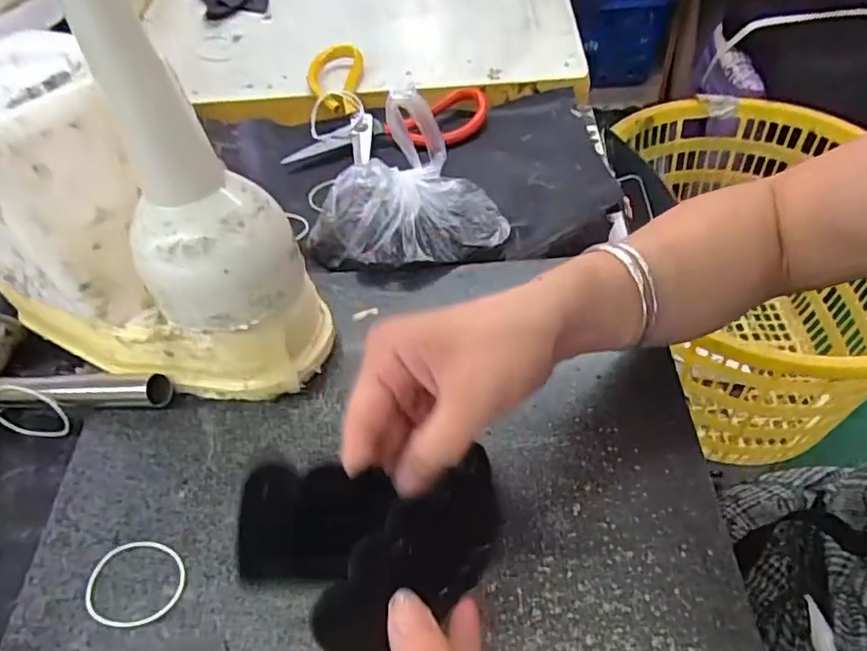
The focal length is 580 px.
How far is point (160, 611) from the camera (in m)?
0.326
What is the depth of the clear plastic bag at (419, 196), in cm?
45.5
